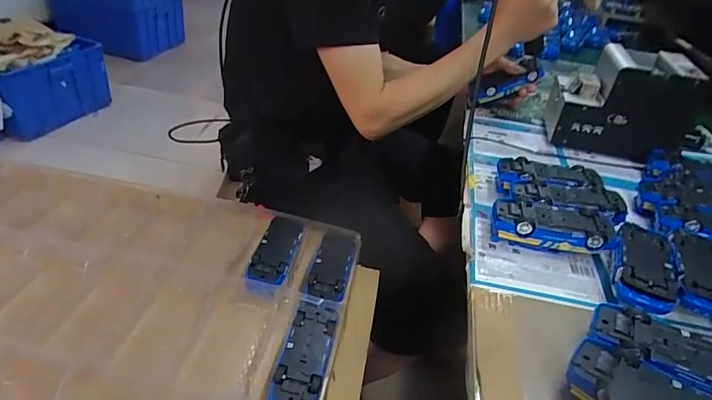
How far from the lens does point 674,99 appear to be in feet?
2.251

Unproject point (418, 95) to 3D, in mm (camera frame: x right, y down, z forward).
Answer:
(101, -170, 735)

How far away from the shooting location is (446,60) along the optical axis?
2.484ft

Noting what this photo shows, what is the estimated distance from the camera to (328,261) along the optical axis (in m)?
0.646

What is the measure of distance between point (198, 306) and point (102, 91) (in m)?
2.037

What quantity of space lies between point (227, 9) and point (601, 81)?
0.642 m

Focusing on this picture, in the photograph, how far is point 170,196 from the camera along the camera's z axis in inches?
28.77

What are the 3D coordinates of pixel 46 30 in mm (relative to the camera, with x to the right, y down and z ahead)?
(-1453, -795, 2123)

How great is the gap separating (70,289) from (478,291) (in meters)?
0.495

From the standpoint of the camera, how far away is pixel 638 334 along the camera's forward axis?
38.7cm

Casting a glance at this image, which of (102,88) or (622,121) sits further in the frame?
(102,88)

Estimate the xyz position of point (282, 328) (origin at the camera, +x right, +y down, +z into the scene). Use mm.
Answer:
(-96, 168, 590)

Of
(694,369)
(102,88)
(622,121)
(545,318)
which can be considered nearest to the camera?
(694,369)

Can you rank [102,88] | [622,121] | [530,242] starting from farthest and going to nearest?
[102,88], [622,121], [530,242]

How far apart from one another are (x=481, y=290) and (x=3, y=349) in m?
0.507

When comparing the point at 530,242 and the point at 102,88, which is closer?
the point at 530,242

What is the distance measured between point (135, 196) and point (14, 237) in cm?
17.3

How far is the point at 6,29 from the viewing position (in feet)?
7.023

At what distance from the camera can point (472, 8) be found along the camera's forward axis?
167.6 cm

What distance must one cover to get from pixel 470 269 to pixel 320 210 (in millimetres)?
465

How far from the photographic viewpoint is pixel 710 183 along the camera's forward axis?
2.049ft

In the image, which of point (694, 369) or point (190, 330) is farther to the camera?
point (190, 330)

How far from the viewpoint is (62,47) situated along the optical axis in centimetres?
198.7
